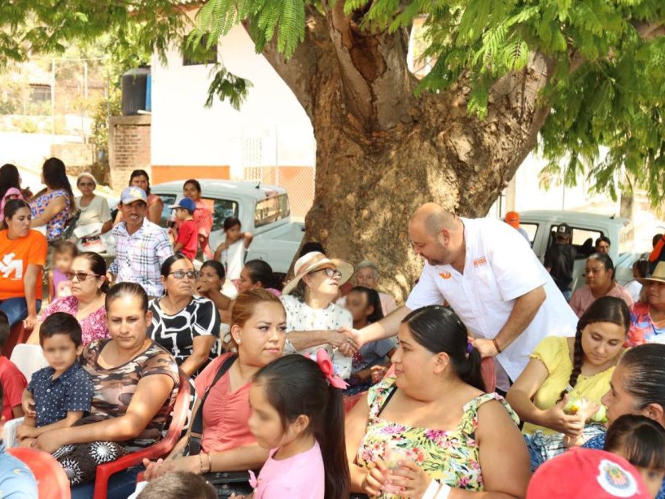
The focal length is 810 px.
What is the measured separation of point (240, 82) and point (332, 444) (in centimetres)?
660

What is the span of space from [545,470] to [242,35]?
20.1 meters

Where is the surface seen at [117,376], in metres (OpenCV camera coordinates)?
(-1.13, 0.67, 4.26)

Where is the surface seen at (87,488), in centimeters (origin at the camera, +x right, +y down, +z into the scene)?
(-118, 115, 389)

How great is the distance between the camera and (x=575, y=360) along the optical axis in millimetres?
4014

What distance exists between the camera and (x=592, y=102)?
6470 millimetres

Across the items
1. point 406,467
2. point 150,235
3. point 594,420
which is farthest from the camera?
point 150,235

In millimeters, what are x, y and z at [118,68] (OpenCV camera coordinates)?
(-7787, -6573, 29470)

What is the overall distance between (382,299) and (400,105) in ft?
5.77

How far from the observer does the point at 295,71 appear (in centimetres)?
758

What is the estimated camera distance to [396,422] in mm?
3328

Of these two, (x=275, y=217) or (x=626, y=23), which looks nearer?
(x=626, y=23)

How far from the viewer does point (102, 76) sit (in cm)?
3321

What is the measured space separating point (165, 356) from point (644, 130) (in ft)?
15.5

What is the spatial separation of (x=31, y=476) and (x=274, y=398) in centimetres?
93

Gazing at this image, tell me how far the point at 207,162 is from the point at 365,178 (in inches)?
608

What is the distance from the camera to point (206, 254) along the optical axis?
30.7 ft

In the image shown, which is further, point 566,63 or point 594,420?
point 566,63

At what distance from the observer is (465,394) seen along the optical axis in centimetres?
327

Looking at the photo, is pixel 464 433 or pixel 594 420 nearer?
pixel 464 433

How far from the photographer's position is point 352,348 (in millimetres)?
4493

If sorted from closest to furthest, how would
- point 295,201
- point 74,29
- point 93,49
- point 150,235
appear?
point 150,235, point 74,29, point 295,201, point 93,49

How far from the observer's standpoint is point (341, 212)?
7.32m
